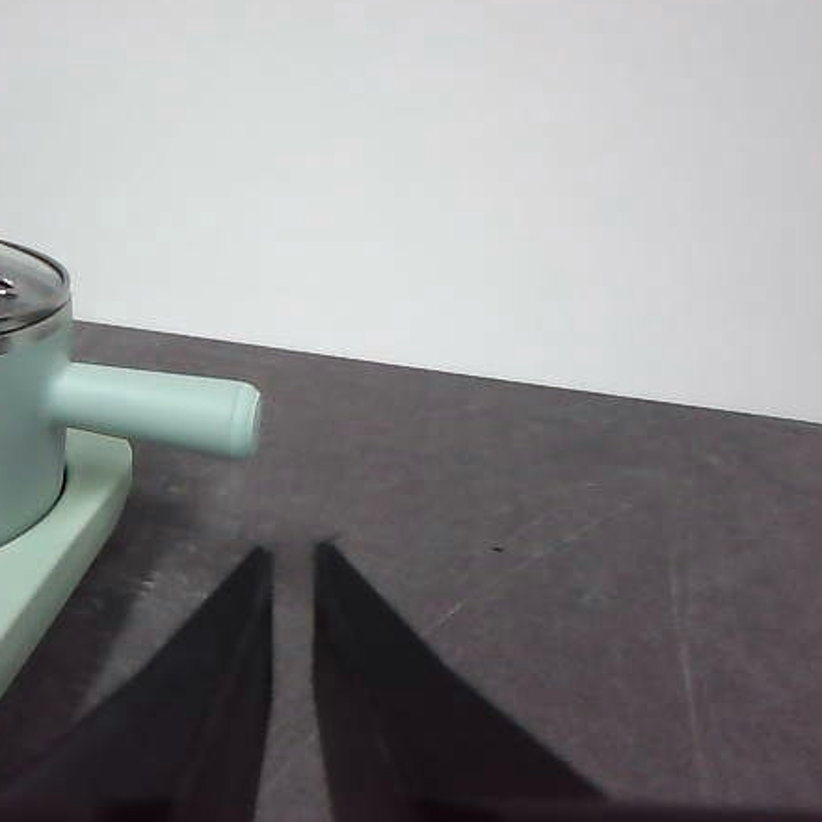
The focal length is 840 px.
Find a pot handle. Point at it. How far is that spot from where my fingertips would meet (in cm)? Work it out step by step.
Where the fingertips would meet: at (297, 574), depth: about 12.3 cm
Pot handle: at (203, 413), depth: about 32.0 cm
Forward = object depth - fingertip depth = 32.0 - 12.3 = 19.7 cm
Right of the fingertips: about -3.4 cm
Down from the fingertips: about -1.4 cm
Straight-line distance = sqrt(forward^2 + right^2 + down^2) = sqrt(19.7^2 + (-3.4)^2 + (-1.4)^2) = 20.0 cm
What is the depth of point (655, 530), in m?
0.507
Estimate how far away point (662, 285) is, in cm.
69.5
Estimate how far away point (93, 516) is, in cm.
35.9
